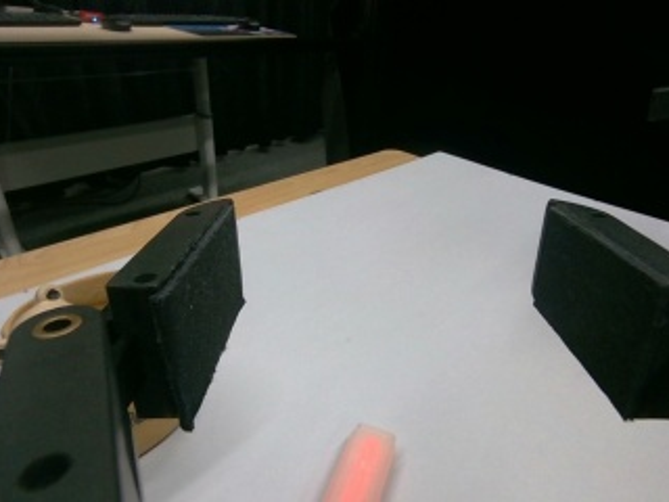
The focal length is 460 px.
Prompt: Out of the spot at (130, 178) and the spot at (546, 364), which one is the farther away? Return JSON.
Response: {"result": "spot at (130, 178)"}

Prompt: Compute the depth of the spot at (467, 413) in camera coordinates. I need it in feet. Round it. Return JSON.
Response: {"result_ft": 1}

Prompt: What's the camera's distance to the spot at (366, 151), in feet? Round it. Return JSON.
Response: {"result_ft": 5}

Prompt: How far away from the viewer does the spot at (226, 51) sit, in feet? Round it. Return JSON.
Response: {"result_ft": 4}

Prompt: The spot at (170, 180) nearer to the lens than the spot at (55, 346)? Return JSON.
Response: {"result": false}

